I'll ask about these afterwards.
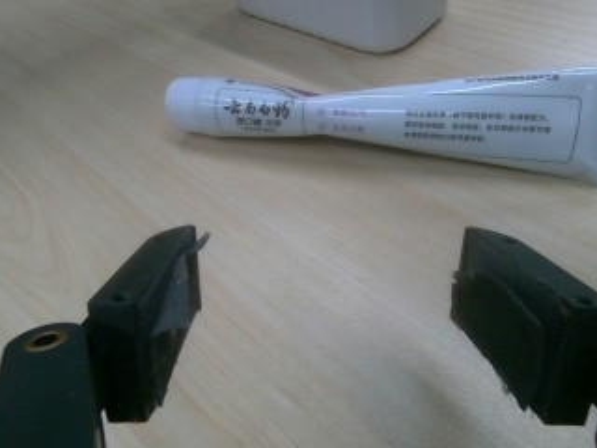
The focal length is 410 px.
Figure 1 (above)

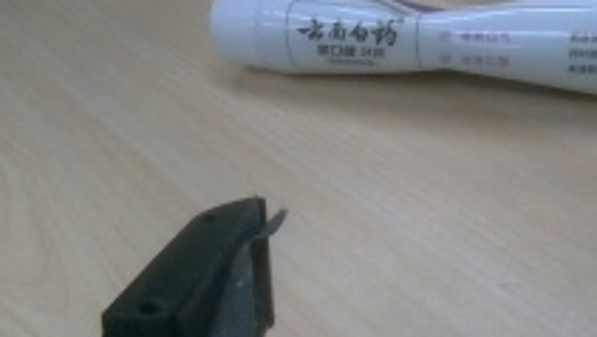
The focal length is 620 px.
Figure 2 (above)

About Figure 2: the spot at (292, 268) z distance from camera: 17.0 centimeters.
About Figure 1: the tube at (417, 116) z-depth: 16.3 centimeters.
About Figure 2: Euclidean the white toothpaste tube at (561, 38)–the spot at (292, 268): 9.6 centimeters.
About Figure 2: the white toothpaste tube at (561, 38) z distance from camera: 15.8 centimeters.
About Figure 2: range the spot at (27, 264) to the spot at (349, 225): 10.1 centimeters.
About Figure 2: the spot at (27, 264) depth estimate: 20.2 centimeters.
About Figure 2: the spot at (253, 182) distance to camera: 19.5 centimeters.
